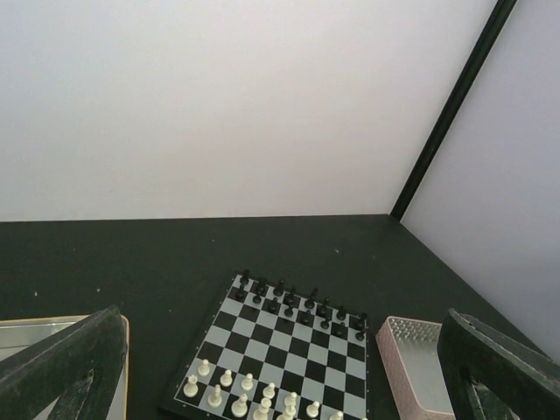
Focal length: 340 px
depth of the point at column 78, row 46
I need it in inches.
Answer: 21.2 inches
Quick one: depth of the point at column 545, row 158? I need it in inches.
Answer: 29.7 inches
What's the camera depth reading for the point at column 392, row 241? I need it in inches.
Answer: 37.1 inches
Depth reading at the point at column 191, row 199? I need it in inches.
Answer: 30.9 inches
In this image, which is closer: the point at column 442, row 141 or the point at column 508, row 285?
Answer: the point at column 508, row 285
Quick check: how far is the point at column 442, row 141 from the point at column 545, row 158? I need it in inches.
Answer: 10.7 inches
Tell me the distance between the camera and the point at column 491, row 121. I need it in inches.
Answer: 33.8 inches
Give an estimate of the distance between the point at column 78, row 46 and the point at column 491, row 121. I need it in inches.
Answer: 35.9 inches
